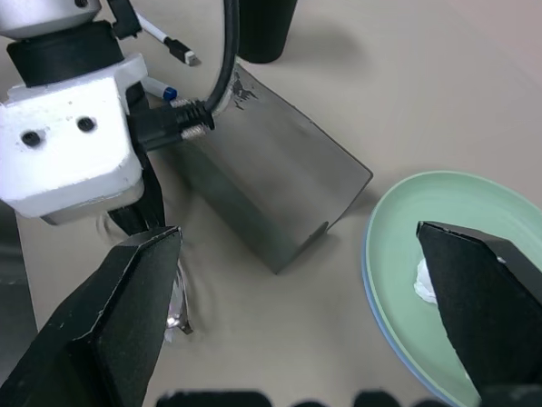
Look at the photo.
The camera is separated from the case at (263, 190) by 27.1 centimetres.
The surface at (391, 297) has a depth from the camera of 26.2 centimetres.
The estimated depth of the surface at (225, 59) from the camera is 15.6 centimetres.
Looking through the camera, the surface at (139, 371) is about 7.2 centimetres away.
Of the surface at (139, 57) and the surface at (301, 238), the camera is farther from the surface at (301, 238).
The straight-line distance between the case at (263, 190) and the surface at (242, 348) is 11.2 centimetres.
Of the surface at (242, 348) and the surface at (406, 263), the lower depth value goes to the surface at (242, 348).
